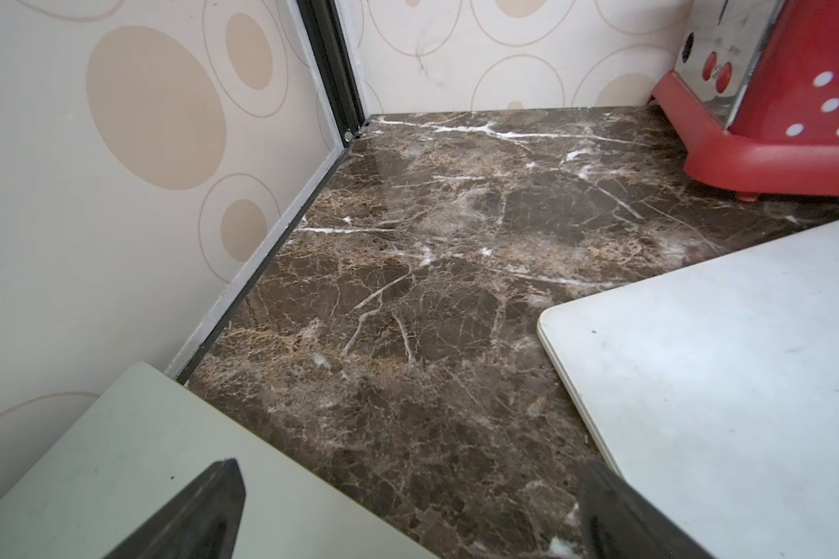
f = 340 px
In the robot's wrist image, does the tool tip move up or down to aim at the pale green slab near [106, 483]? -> down
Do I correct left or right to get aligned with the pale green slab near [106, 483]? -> left
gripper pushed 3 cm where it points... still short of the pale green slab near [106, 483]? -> yes
